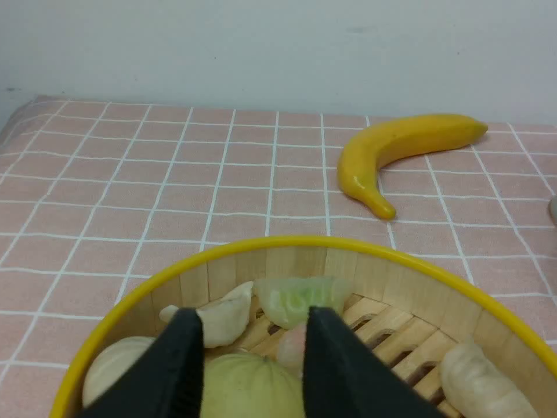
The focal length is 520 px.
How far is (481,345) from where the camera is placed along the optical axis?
28.5 cm

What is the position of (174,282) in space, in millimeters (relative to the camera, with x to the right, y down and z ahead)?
(-60, 42, 298)

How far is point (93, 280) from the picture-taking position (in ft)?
1.11

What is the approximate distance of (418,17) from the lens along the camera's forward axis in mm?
498

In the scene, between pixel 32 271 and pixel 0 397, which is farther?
pixel 32 271

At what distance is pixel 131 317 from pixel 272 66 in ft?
1.10

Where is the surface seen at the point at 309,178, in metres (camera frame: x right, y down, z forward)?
(0.026, -0.026, 0.448)

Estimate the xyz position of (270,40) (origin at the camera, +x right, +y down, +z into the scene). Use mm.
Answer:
(-8, -165, 516)

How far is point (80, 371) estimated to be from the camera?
0.778 feet

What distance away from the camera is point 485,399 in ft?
0.81

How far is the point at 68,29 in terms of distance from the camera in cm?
51.5

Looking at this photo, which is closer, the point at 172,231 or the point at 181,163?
the point at 172,231

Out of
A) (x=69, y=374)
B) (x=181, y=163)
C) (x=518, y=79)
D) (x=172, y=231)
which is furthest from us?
(x=518, y=79)

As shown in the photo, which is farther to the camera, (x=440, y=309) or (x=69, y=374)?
(x=440, y=309)

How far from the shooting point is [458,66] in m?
0.53

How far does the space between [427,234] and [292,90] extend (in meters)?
0.23

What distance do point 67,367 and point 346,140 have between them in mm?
325

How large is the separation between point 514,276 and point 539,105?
0.26 meters

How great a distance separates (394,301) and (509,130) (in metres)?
0.29

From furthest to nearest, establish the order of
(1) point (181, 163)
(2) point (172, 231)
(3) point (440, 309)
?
(1) point (181, 163) → (2) point (172, 231) → (3) point (440, 309)

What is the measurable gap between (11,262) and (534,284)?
1.141ft

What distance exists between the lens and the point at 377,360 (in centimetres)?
9.3

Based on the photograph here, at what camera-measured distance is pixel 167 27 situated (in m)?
0.51
